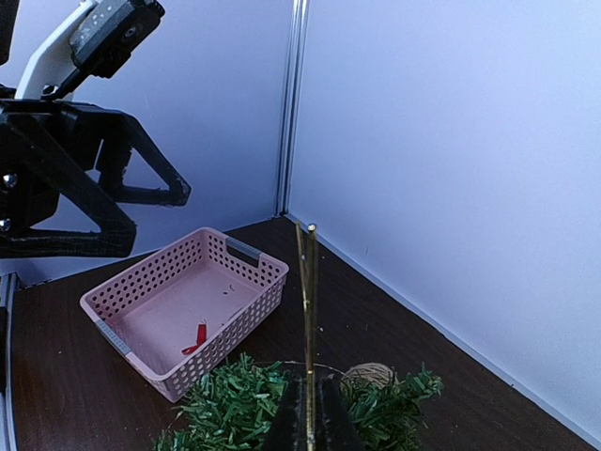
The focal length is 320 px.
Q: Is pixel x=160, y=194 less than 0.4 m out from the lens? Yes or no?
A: yes
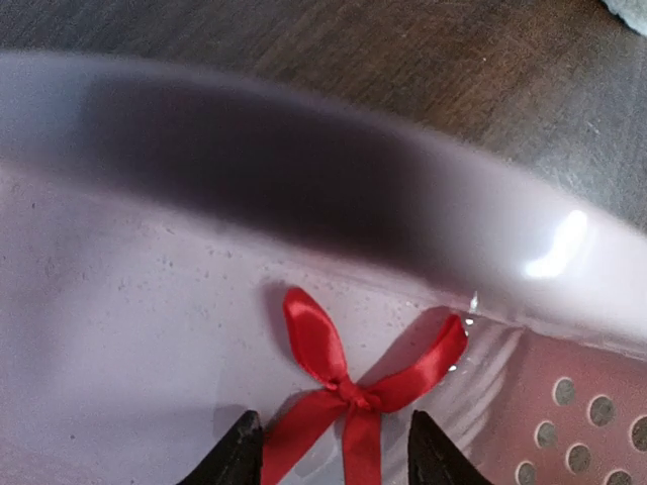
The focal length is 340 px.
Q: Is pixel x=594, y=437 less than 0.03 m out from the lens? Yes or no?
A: no
